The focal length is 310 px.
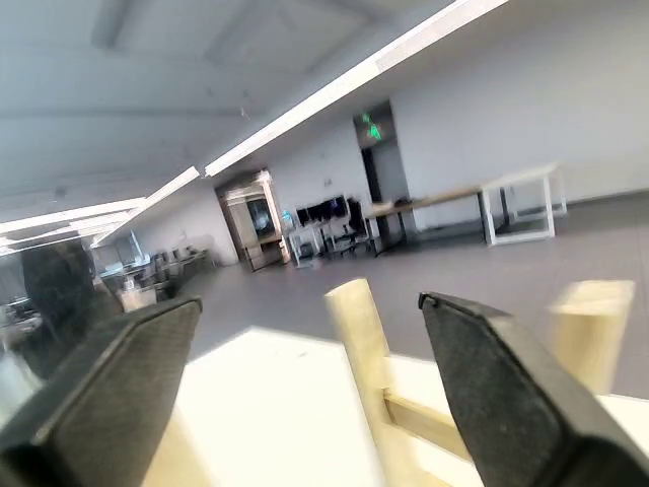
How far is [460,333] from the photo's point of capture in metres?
0.08

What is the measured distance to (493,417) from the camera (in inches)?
2.55

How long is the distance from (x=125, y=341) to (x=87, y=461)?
0.02 metres

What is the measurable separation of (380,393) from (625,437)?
18.0 centimetres

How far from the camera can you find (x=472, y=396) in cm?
7.2

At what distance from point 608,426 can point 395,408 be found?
18.0cm

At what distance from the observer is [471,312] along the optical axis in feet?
0.24

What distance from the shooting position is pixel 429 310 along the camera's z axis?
0.10m

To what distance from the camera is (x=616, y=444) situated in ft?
0.14

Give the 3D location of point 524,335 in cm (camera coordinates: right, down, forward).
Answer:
(4.3, 1.5, 6.5)

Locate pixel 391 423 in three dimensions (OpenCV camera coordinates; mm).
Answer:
(49, 111, 216)

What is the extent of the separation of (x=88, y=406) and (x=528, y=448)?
0.263 ft

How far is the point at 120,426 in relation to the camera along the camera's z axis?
0.06m

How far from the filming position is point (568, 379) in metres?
0.06

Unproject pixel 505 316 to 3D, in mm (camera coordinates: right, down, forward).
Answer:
(42, 12, 71)

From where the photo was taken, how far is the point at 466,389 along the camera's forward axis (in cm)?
7.5
